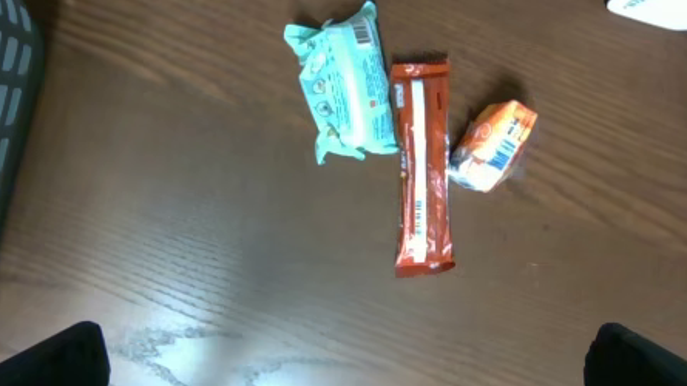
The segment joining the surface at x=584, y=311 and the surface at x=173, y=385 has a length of 37.2 centimeters.
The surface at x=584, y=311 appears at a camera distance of 46.4 centimeters.
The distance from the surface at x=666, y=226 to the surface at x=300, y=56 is 37.0 centimeters.
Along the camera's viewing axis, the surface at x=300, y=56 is 40.5 centimeters out.
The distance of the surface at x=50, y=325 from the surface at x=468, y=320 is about 35.6 centimeters.
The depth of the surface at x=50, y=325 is 41.6 centimeters.
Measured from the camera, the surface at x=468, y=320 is 45.4 centimeters away.
